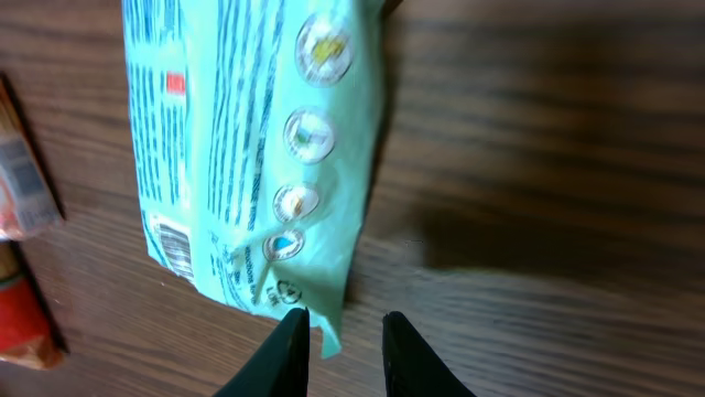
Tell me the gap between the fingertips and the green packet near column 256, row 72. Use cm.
7.0 centimeters

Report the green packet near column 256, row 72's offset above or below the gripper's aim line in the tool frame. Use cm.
up 6.3 centimeters

